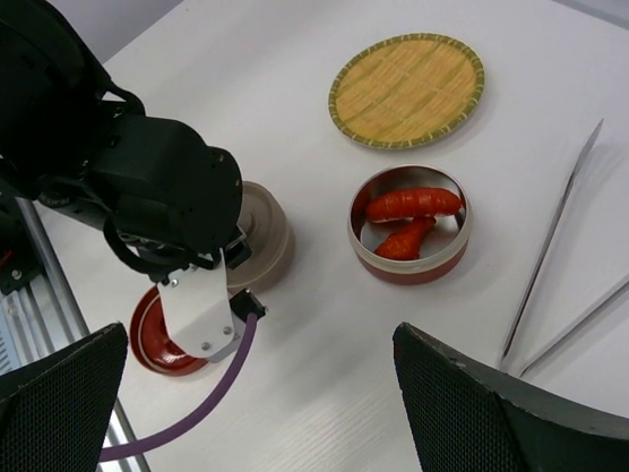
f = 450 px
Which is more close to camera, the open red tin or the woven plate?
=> The open red tin is the nearer one.
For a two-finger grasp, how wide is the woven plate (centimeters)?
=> About 17.7 centimeters across.
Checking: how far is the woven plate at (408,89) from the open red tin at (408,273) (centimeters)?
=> Somewhere around 26.0 centimeters.
